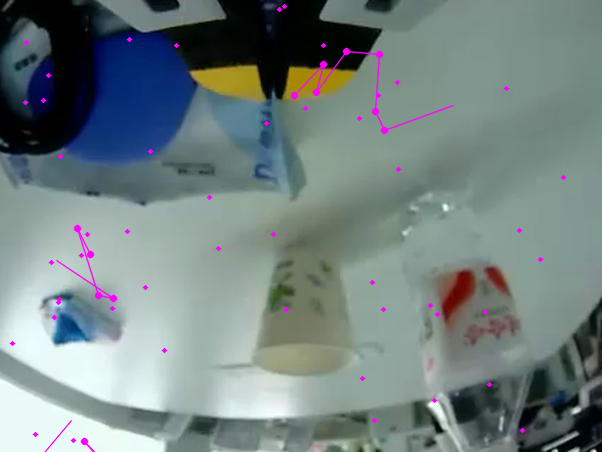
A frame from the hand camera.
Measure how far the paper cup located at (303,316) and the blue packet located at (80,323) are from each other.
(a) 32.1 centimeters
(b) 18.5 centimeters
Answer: a
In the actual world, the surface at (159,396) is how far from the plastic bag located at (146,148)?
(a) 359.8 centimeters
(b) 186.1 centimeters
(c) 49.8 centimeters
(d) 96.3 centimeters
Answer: d
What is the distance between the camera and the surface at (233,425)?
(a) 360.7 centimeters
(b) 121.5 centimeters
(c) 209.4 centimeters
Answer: c
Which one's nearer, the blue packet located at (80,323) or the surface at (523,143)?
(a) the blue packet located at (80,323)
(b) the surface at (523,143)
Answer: b
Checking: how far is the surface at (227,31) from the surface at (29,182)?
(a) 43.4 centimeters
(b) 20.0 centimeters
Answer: b
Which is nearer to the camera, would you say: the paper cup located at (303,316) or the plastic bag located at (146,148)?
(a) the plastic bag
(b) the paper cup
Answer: a
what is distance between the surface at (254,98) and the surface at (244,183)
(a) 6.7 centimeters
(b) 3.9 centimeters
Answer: a
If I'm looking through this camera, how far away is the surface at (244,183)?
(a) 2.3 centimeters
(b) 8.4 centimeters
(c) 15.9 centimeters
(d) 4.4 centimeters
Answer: c
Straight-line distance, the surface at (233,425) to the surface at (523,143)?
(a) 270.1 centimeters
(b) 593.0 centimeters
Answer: a
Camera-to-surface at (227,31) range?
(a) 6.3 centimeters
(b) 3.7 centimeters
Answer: a
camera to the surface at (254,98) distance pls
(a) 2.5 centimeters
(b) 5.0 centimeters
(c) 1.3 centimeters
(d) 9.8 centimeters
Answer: d
